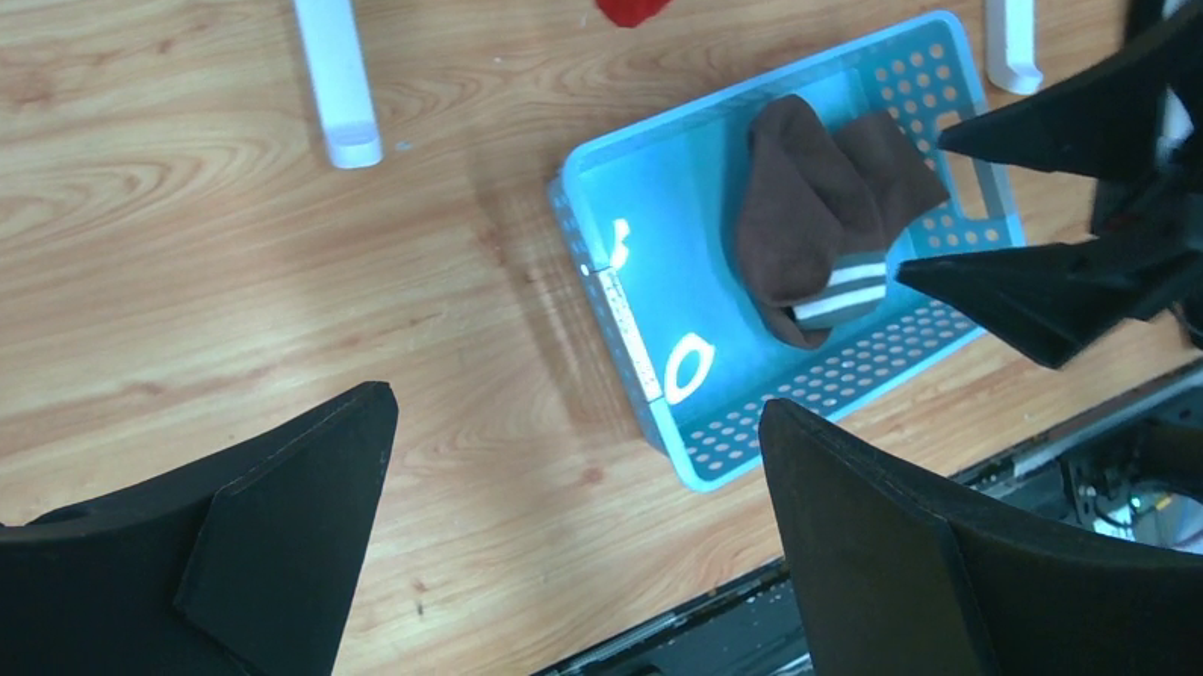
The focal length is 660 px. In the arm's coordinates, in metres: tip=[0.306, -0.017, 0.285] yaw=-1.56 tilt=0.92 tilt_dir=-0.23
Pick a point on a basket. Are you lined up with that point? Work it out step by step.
Basket: pixel (648, 185)
Going straight down, the gripper lands at: (447, 350)
Offset right in the image ≈ 0.132 m
Offset up in the image ≈ 0.114 m
Image right, in the arm's axes = (cos(yaw), sin(yaw)) = (cos(-1.56), sin(-1.56)) = (0.011, -1.000)
Image up, in the arm's axes = (-sin(yaw), cos(yaw)) = (1.000, 0.011)
Move = offset right × image right + offset up × image up = 0.132 × (0.011, -1.000) + 0.114 × (1.000, 0.011) = (0.115, -0.131) m
Target = tip + move = (0.306, -0.017) + (0.115, -0.131) = (0.421, -0.148) m
Length of the move = √(0.115² + (-0.131)²) = 0.174 m
Lined up (within 0.02 m)? 0.174 ≥ 0.02, so no
